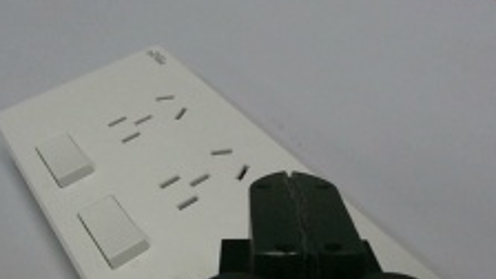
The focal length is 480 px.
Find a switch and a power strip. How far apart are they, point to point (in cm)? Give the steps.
Switch: at (118, 238), depth ≈ 15.6 cm
Power strip: at (142, 156), depth ≈ 18.3 cm
Gap in the image plane ≈ 2.8 cm
Depth gap = 18.3 - 15.6 = 2.7 cm
Straight-line distance = sqrt(gap in the image plane^2 + depth gap^2) = sqrt(2.8^2 + 2.7^2) = 3.9 cm
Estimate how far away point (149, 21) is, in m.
0.30
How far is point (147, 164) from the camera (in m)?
0.18
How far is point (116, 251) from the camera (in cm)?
15.2
